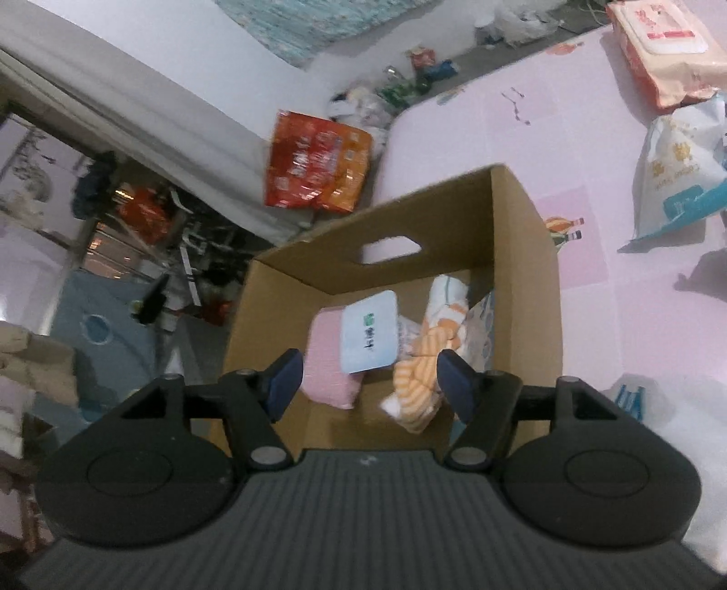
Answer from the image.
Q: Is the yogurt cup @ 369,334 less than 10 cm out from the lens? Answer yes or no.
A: no
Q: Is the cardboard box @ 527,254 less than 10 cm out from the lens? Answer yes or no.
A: no
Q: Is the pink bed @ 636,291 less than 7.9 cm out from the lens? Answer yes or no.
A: no
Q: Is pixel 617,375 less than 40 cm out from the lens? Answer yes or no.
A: yes
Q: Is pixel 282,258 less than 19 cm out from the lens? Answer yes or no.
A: no
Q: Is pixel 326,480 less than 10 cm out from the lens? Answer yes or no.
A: yes
